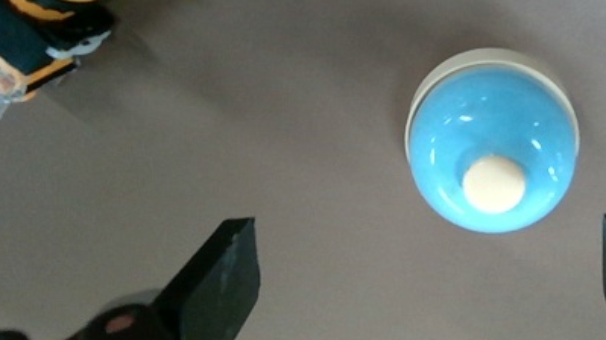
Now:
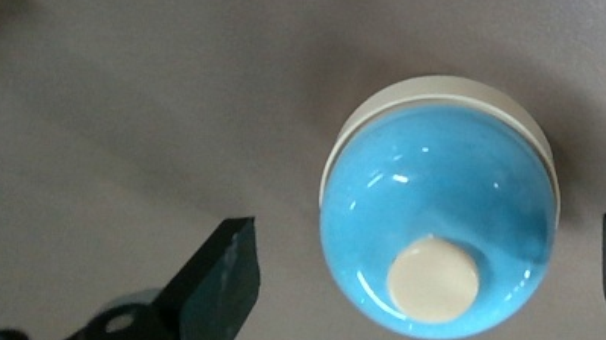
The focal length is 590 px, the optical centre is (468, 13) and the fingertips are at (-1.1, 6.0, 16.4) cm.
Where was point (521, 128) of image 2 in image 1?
[553, 85]
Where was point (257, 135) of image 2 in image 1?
[355, 96]
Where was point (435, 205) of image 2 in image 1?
[493, 134]
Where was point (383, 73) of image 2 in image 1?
[447, 48]
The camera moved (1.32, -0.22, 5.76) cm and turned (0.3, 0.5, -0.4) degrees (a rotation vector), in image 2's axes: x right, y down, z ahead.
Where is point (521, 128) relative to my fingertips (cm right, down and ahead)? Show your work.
Same point in image 1: (553, 85)
Lens distortion: small
Without the rotation = (553, 85) rotated by (-0.3, -0.5, 0.4) degrees = (547, 89)
Shift in y = 89 - 128 = -39 px
Pixels from centre = 89 - 13 = 76 px
Depth = (focal length * move down - pixels from centre * move ahead) / shift = (590 * (-0.22) - 76 * 5.76) / (-39) = (-129.8 - 437.76) / (-39) = -567.56 / (-39) = 14.6 cm
Right of the camera = (x - centre x) * depth / focal length = (521 - 468) * 14.6 / 590 = 1.3 cm
Down from the camera = (y - centre y) * depth / focal length = (128 - 13) * 14.6 / 590 = 2.8 cm
From the fingertips = (right, down, depth) - fingertips = (1.3, 2.8, 14.6) - (-1.1, 6.0, 16.4) = (2.4, -3.2, -1.8) cm
Between the fingers? no
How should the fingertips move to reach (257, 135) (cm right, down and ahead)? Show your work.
Same point in image 1: (355, 96)
Lens distortion: small
Without the rotation = (355, 96) rotated by (-0.3, -0.5, 0.4) degrees = (349, 98)
Shift in x = 349 - 257 = 92 px
Pixels from centre = 349 - 468 = -119 px
Depth = (focal length * move right - pixels from centre * move ahead) / shift = (590 * 1.32 - (-119) * 5.76) / 92 = (778.8 - (-685.44)) / 92 = 1464.24 / 92 = 15.9 cm
Right of the camera = (x - centre x) * depth / focal length = (257 - 468) * 15.9 / 590 = -5.7 cm
Down from the camera = (y - centre y) * depth / focal length = (135 - 13) * 15.9 / 590 = 3.3 cm
From the fingertips = (right, down, depth) - fingertips = (-5.7, 3.3, 15.9) - (-1.1, 6.0, 16.4) = (-4.6, -2.7, -0.5) cm
Between the fingers? no
